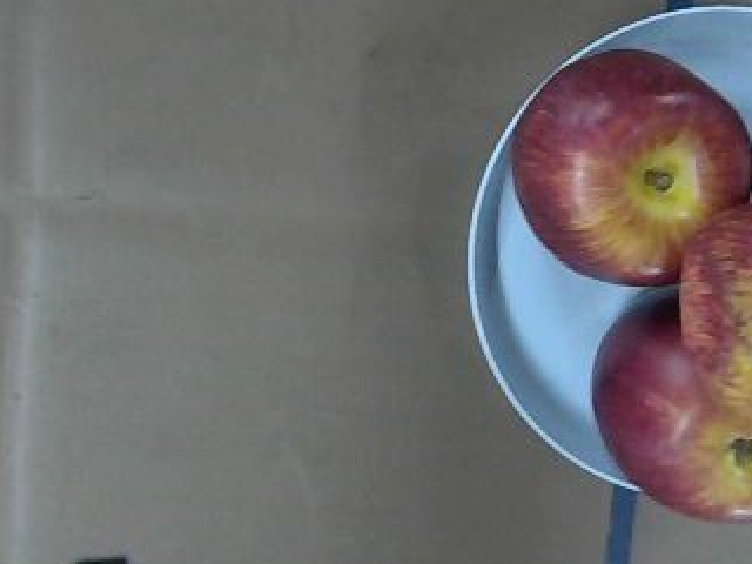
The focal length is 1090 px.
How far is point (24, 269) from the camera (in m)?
0.40
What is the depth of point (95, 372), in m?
0.41
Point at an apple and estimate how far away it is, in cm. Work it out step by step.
Location: (633, 151)
Opposite edges: (550, 248), (700, 79)
Span in pixels = √((700 - 550)² + (248 - 79)²) = 226 px
Real span ≈ 7.1 cm
Distance = focal length × real span / span in pixels = 1090 × 7.1 / 226 = 34.2 cm
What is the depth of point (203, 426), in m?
0.41
